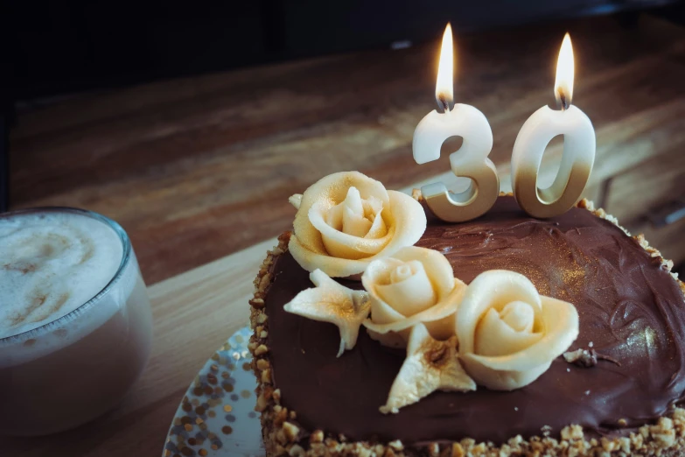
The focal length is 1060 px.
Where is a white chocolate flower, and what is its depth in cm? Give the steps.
Position in the image: (351, 224)
Endpoints: (291, 236), (422, 212)
Apparent size = sqrt((422 - 291)^2 + (236 - 212)^2) = 133 px
Real size ≈ 4.9 cm
Distance from the camera = focal length * real size / apparent size = 1060 * 4.9 / 133 = 39.1 cm
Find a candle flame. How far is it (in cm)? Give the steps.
Position in the image: (445, 71)
Endpoints: (445, 110), (448, 23)
Apparent size = sqrt((448 - 445)^2 + (110 - 23)^2) = 87 px
Real size ≈ 3.3 cm
Distance from the camera = focal length * real size / apparent size = 1060 * 3.3 / 87 = 40.2 cm
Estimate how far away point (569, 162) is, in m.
0.415
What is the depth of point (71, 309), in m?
0.398
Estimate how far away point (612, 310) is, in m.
0.378
